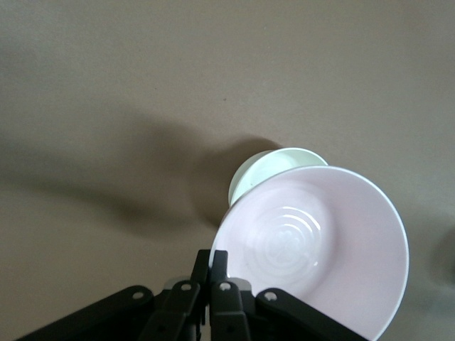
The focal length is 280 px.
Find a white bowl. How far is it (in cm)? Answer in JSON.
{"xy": [266, 170], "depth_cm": 28.4}
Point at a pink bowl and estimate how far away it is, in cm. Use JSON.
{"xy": [320, 248], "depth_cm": 19.7}
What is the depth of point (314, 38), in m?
0.284
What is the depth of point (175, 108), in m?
0.263
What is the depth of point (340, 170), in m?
0.151
